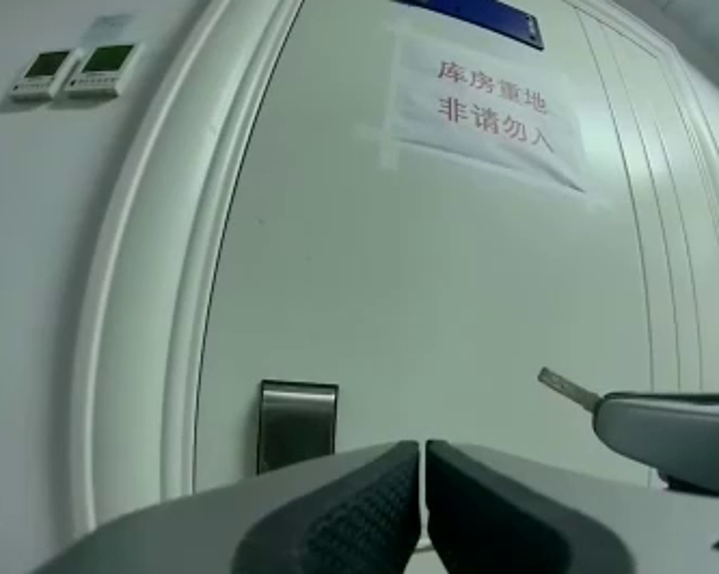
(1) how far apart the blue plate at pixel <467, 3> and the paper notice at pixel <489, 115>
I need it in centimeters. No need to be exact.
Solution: Approx. 28 centimeters.
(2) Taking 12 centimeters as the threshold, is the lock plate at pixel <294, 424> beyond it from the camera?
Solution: Yep.
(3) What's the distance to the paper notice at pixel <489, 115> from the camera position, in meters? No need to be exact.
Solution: Approx. 0.39 meters.
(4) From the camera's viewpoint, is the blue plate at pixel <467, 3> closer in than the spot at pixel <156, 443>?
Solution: Nope.
